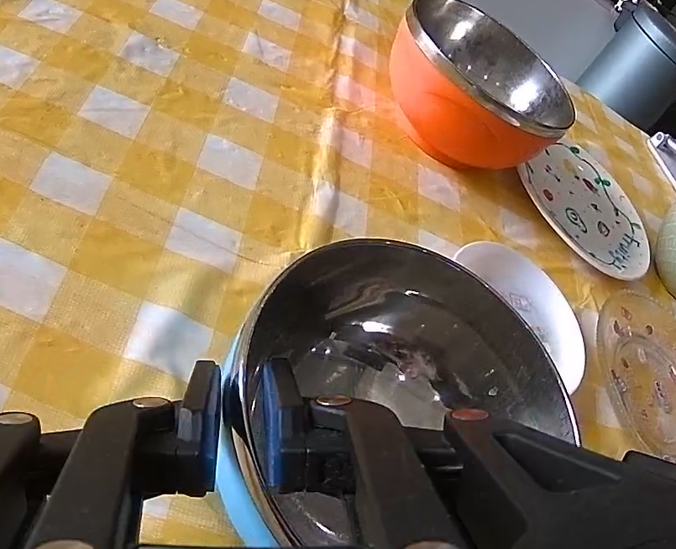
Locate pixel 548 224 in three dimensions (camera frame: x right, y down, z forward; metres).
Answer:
(0.147, -0.032, 0.418)

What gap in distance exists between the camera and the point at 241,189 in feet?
0.962

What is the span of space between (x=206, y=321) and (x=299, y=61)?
21.0cm

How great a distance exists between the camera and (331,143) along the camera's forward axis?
34.4 cm

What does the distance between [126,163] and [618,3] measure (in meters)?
1.766

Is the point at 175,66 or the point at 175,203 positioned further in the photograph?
the point at 175,66

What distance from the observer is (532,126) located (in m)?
0.335

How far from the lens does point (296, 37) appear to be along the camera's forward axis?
0.400 metres

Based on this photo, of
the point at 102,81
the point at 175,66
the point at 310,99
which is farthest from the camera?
the point at 310,99

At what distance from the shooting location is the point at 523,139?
1.126ft

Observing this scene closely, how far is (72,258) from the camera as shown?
227mm

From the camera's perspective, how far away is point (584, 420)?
1.056 ft

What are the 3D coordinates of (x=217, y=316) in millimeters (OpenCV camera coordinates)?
(-47, 17, 246)

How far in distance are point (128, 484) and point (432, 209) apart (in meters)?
0.301

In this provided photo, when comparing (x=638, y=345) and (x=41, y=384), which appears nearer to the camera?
(x=41, y=384)

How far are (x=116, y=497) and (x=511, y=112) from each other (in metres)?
0.308

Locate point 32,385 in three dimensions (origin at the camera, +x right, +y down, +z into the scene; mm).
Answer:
(-102, 39, 191)

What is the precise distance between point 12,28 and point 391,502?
1.023 feet

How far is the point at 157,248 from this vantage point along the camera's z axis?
25.0cm

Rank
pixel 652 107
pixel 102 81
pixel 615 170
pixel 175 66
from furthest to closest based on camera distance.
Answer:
1. pixel 652 107
2. pixel 615 170
3. pixel 175 66
4. pixel 102 81

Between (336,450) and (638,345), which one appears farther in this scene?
(638,345)

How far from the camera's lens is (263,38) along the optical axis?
381mm

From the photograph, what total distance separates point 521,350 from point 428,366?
33 millimetres
